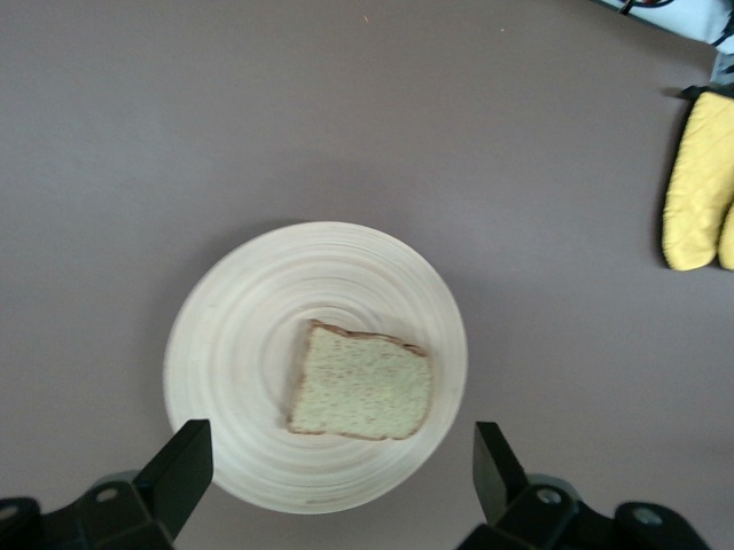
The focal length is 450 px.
How far forward until the jaws are level with the plate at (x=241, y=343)? Round it.
28 cm

What distance is the bread from the camera at? Round it.
47 cm

In order to align with the plate, should the arm translate left or right?
left

